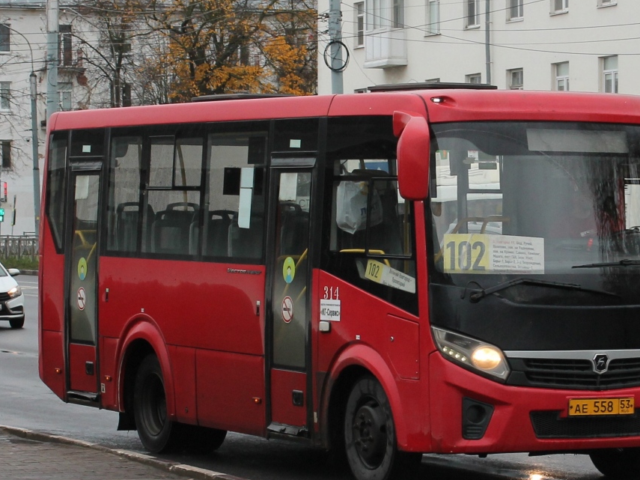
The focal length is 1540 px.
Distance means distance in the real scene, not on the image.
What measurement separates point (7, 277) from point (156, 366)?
62.1ft

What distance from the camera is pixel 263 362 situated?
10.8m

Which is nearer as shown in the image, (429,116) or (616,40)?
(429,116)

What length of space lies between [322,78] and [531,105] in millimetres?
52113

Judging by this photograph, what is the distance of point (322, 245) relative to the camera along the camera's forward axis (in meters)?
10.3

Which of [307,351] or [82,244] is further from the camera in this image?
[82,244]

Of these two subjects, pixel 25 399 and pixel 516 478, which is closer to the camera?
pixel 516 478

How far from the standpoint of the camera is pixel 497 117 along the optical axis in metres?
9.50

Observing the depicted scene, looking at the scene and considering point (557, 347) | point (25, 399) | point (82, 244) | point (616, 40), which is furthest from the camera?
point (616, 40)

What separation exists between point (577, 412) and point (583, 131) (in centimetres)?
177

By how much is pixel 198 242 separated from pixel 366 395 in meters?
2.37

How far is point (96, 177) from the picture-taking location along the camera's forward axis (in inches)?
522

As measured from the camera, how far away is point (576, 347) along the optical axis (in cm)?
923

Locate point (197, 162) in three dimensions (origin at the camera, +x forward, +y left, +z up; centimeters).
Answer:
(1180, 93, 59)

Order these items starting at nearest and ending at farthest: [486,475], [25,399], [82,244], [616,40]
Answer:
[486,475]
[82,244]
[25,399]
[616,40]

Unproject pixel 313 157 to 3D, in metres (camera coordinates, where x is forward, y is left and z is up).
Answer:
(10.49, 0.05, 0.56)

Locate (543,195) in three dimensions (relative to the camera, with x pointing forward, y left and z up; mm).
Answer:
(9395, -1372, 275)

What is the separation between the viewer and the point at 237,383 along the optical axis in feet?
36.5

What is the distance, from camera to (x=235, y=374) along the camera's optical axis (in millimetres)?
11137

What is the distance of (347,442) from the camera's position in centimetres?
1011

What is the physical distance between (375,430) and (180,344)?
101 inches

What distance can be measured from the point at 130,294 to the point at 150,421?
3.39 ft

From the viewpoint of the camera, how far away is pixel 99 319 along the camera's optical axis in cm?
1302
